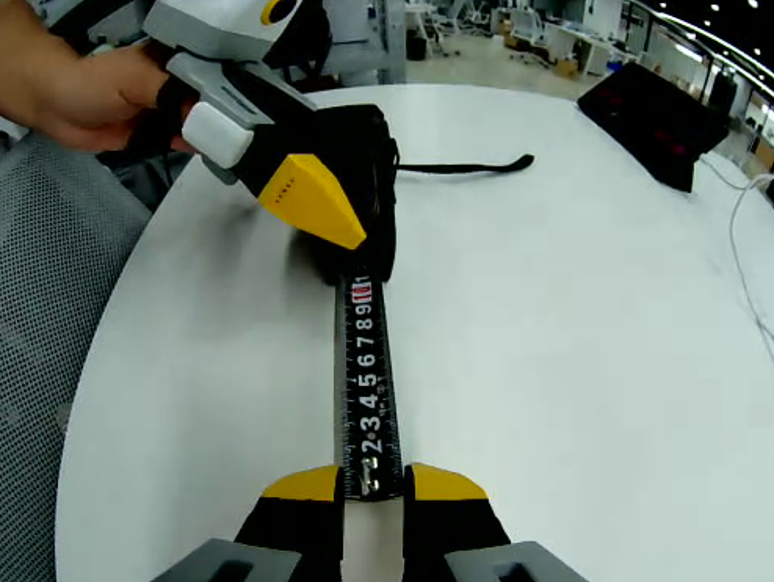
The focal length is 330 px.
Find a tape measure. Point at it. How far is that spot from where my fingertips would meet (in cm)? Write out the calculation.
Where the fingertips would meet: at (385, 450), depth ≈ 12.5 cm
Tape measure: at (368, 454), depth ≈ 11.4 cm
Ahead = object depth - fingertip depth = 11.4 - 12.5 = -1.1 cm
Right of the fingertips ≈ -0.7 cm
Down from the fingertips ≈ -0.4 cm
Straight-line distance = sqrt(ahead^2 + right^2 + down^2) = sqrt((-1.1)^2 + (-0.7)^2 + (-0.4)^2) = 1.4 cm
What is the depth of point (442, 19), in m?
3.521
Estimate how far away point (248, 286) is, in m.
0.200
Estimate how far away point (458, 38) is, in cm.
346.1
